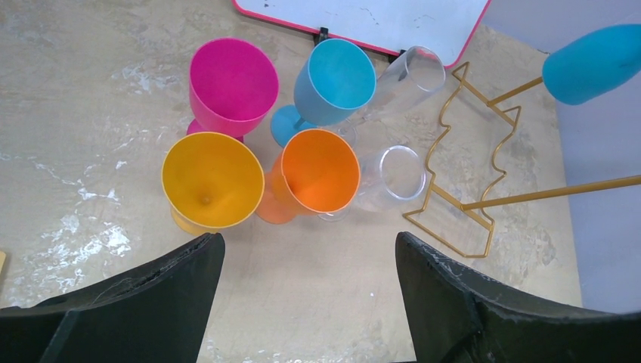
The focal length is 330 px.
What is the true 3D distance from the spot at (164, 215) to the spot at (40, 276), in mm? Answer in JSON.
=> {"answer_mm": 132}
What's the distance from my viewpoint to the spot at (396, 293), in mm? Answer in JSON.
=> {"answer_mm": 509}
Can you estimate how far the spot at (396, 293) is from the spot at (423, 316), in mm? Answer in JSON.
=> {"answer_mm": 428}
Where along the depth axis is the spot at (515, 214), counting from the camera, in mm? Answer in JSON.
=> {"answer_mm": 658}
